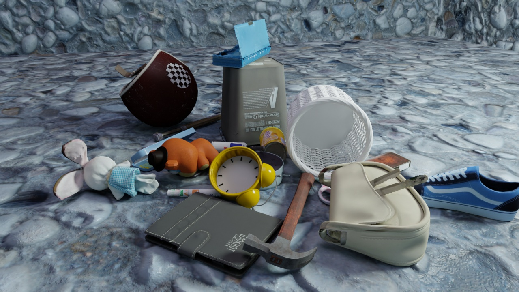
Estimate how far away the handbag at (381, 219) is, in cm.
68.1
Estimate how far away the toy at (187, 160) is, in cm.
87.2
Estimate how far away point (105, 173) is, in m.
0.77
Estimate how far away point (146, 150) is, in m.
0.97
